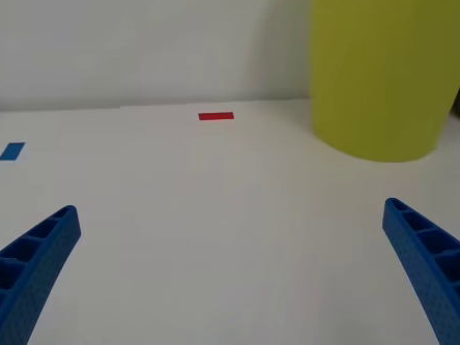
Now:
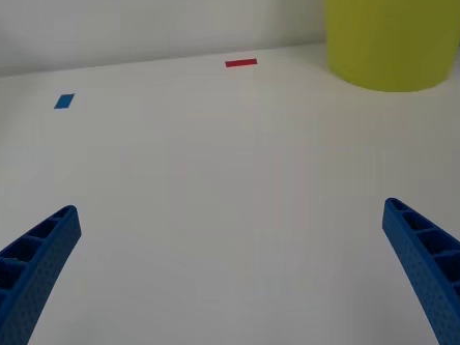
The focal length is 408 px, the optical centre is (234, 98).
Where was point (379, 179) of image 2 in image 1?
[372, 272]
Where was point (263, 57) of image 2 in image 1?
[241, 110]
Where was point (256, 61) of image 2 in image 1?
[232, 115]
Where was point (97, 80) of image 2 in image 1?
[54, 125]
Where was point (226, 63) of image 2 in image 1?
[199, 115]
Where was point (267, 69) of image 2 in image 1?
[246, 123]
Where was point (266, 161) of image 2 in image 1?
[244, 241]
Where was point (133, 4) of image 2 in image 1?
[102, 44]
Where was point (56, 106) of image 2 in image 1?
[2, 155]
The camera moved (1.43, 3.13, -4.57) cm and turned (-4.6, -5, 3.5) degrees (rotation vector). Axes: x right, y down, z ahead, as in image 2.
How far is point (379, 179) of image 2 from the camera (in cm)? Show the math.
In image 1: (372, 272)
Lens distortion: small
Corrected for the turn = (372, 272) rotated by (4.6, 5, -3.5) degrees = (418, 230)
Parallax in y = 230 - 179 = 51 px
Pixels from centre = 230 - 98 = 132 px
Depth = (focal length * move down - pixels from centre * move ahead) / parallax = (408 * 3.13 - 132 * (-4.57)) / 51 = (1277.04 - (-603.24)) / 51 = 1880.28 / 51 = 36.9 cm
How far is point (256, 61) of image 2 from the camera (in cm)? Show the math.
In image 1: (232, 115)
Lens distortion: small
Corrected for the turn = (232, 115) rotated by (4.6, 5, -3.5) degrees = (268, 81)
Parallax in y = 81 - 61 = 20 px
Pixels from centre = 81 - 98 = -17 px
Depth = (focal length * move down - pixels from centre * move ahead) / parallax = (408 * 3.13 - (-17) * (-4.57)) / 20 = (1277.04 - 77.69) / 20 = 1199.35 / 20 = 60.0 cm
